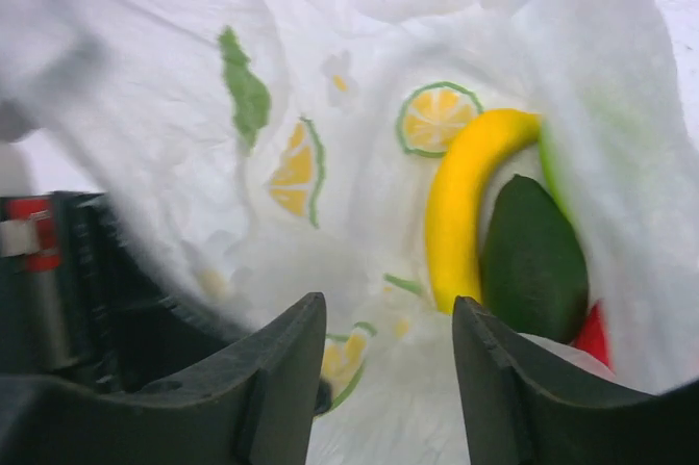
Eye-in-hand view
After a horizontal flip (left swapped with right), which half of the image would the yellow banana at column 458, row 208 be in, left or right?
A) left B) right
A
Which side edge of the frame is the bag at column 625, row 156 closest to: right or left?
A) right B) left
A
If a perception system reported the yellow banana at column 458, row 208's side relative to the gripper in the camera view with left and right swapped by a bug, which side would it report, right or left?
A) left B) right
A
